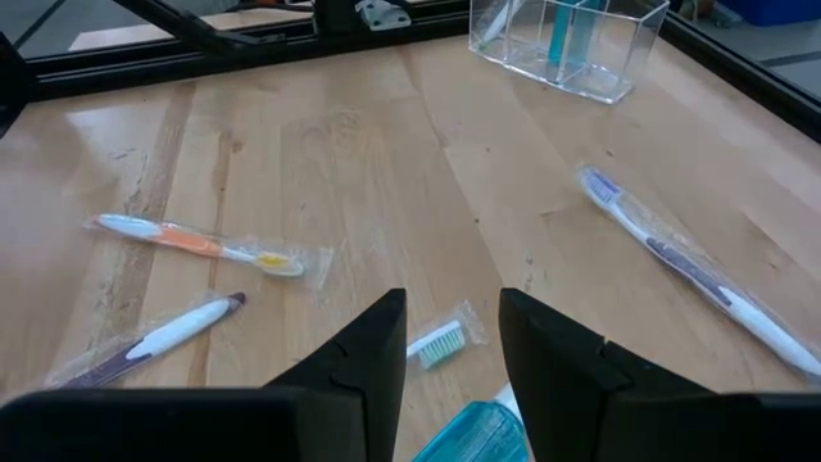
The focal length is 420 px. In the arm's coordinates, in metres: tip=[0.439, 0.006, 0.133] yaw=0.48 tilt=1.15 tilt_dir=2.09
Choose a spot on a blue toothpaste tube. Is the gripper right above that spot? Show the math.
Blue toothpaste tube: pixel (468, 430)
Where the gripper would land: (458, 448)
Offset right in the image ≈ 0.006 m
Offset up in the image ≈ 0.008 m
Image right, in the arm's axes = (cos(yaw), sin(yaw)) = (cos(0.48), sin(0.48)) = (0.887, 0.462)
Image up, in the arm's axes = (-sin(yaw), cos(yaw)) = (-0.462, 0.887)
Move = offset right * image right + offset up * image up = 0.006 * (0.887, 0.462) + 0.008 * (-0.462, 0.887) = (0.002, 0.010) m
Target = tip + move = (0.439, 0.006) + (0.002, 0.010) = (0.441, 0.016) m
Distance to move = sqrt(0.002^2 + 0.010^2) = 0.010 m
Lined up (within 0.02 m)? 0.010 < 0.02, so yes
